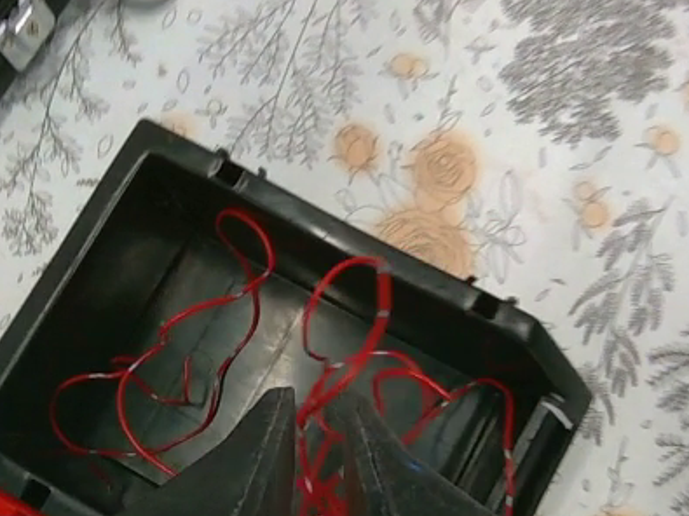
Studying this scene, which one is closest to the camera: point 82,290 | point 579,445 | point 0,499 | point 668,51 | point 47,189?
point 0,499

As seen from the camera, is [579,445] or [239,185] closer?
[239,185]

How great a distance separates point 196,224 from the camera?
26.8cm

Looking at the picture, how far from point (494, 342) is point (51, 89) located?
224 millimetres

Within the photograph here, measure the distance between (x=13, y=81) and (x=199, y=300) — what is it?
12.9 centimetres

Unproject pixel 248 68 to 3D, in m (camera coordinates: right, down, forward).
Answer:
(-0.043, -0.084, 0.313)

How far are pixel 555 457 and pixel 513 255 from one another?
91 mm

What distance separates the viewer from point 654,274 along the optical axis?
293mm

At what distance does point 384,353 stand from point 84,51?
19.1 centimetres

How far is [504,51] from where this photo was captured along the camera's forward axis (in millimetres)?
319

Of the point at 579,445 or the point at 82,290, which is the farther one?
the point at 579,445

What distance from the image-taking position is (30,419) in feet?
0.70

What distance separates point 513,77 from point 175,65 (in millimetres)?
151

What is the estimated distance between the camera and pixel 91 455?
0.26 m

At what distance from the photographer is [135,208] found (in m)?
0.23

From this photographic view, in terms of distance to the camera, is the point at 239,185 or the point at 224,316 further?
the point at 224,316

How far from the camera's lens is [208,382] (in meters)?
0.27

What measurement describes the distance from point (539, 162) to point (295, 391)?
145 mm

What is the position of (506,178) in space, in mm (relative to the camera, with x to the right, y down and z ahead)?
(70, -34, 303)

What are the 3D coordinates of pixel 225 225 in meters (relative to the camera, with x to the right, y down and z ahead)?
(-0.043, -0.011, 0.249)

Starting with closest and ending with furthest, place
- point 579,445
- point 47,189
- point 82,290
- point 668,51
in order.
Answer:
point 82,290, point 579,445, point 47,189, point 668,51

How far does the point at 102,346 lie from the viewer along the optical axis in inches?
9.42

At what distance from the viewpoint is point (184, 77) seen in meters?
0.31
